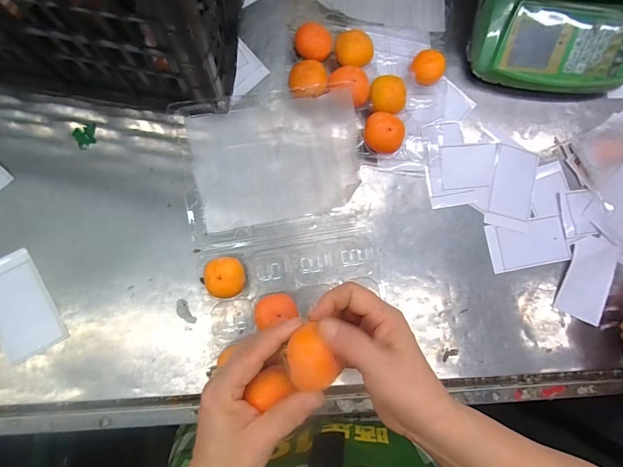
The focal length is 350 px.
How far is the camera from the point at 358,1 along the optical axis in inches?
18.82

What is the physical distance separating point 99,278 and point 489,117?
0.58 metres

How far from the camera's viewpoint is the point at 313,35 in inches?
17.48

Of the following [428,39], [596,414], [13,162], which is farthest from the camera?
[596,414]

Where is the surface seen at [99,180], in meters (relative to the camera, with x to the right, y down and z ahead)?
(-0.272, -0.068, 0.447)

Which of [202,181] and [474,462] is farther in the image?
[202,181]

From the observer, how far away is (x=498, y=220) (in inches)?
19.64

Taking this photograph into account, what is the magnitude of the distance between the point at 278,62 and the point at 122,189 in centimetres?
27.0

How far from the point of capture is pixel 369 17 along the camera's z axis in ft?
1.59

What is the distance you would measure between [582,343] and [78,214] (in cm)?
71.1

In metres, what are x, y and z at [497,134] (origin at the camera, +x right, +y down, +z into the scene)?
(0.272, -0.146, 0.510)

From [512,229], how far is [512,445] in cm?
32.6

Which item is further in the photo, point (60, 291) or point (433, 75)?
point (433, 75)

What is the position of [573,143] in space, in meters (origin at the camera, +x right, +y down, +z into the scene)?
(0.388, -0.133, 0.515)

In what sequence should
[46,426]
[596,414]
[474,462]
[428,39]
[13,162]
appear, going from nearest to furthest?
[474,462] < [46,426] < [13,162] < [428,39] < [596,414]

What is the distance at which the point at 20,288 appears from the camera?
1.397ft

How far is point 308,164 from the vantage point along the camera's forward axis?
1.457 feet

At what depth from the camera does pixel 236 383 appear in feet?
0.82

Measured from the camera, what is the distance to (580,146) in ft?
1.69

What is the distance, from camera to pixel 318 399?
249 mm

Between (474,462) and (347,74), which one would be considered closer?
(474,462)

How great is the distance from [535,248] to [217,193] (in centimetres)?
45.0

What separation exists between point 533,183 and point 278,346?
1.501 feet
